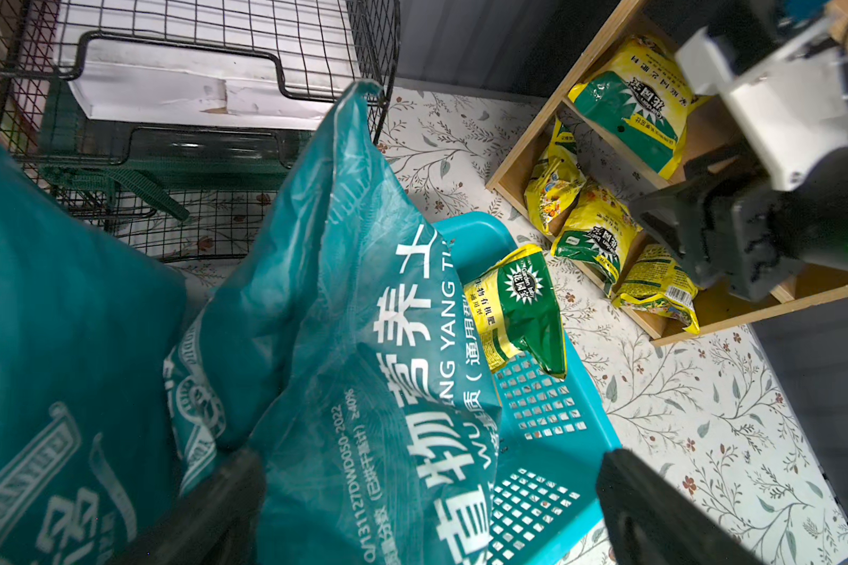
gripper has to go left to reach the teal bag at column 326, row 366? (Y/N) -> Y.
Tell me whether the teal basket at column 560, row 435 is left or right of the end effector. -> Right.
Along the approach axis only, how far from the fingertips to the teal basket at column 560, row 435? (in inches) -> Approx. 6.9in.
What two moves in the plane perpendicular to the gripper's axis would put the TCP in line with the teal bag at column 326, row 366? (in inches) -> Left 1.7in and down 0.8in.
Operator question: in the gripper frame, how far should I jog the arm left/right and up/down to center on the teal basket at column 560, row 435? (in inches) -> Right 5.1in and down 8.0in.
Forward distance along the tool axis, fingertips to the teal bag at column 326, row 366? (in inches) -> Approx. 2.3in.
